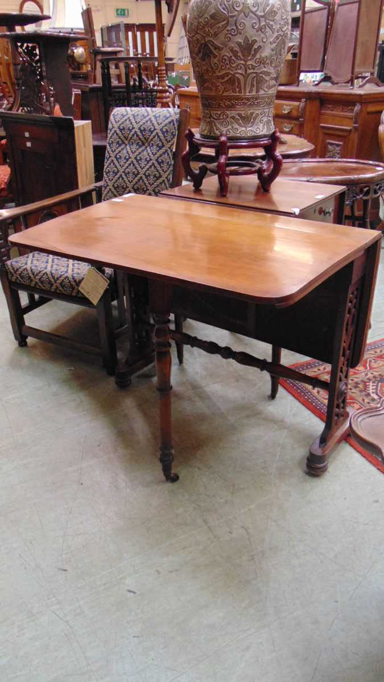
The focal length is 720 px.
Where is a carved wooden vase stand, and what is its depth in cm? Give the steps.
Position in the image: (234, 164)
Edges: (182, 159), (282, 161)
Apparent size = sqrt((282 - 182)^2 + (161 - 159)^2) = 100 px
True size ≈ 34.1 cm
Depth = focal length * true size / apparent size = 720 * 34.1 / 100 = 245.5 cm
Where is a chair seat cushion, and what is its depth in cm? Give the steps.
Position in the image: (49, 273)
Edges: (5, 266), (111, 279)
Apparent size = sqrt((111 - 5)^2 + (279 - 266)^2) = 107 px
True size ≈ 41.8 cm
Depth = focal length * true size / apparent size = 720 * 41.8 / 107 = 281.3 cm
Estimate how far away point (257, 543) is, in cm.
208.3
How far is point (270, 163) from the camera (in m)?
2.503
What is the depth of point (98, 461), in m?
2.394
